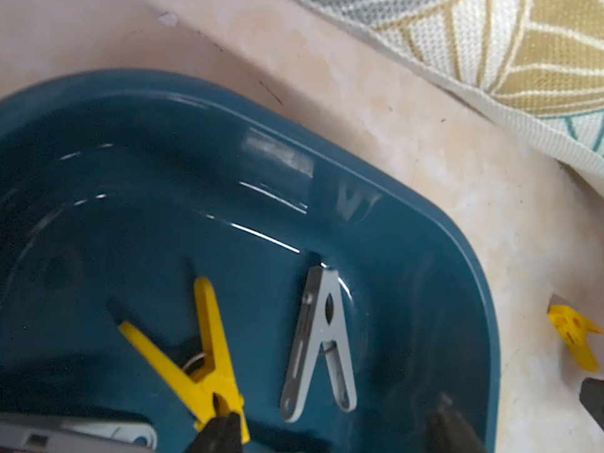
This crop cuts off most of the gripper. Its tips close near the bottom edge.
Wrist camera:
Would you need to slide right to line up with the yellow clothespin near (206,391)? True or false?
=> false
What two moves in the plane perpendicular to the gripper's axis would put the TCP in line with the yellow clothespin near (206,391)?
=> left: 4.1 cm / down: 2.8 cm
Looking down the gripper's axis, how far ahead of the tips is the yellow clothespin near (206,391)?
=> roughly 3.5 cm
